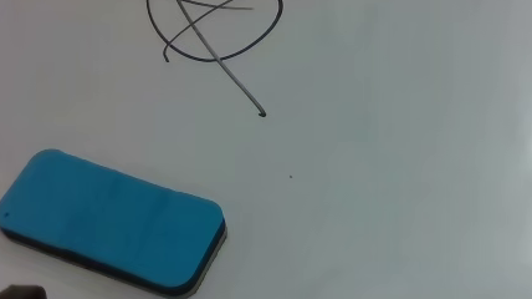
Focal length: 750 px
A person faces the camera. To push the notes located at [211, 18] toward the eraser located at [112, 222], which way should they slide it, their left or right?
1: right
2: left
1
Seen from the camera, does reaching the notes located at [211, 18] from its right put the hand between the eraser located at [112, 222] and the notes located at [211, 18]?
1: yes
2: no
2
